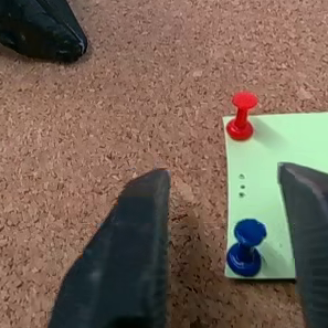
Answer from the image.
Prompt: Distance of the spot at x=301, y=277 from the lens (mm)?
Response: around 84mm

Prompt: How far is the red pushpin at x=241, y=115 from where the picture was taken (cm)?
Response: around 12.0cm

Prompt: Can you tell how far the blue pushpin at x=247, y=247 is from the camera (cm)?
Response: around 8.7cm

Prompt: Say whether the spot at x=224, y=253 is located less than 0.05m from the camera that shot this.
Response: no

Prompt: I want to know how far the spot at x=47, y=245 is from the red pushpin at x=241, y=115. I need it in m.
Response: around 0.062m

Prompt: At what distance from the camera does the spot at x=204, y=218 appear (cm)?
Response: around 11.1cm

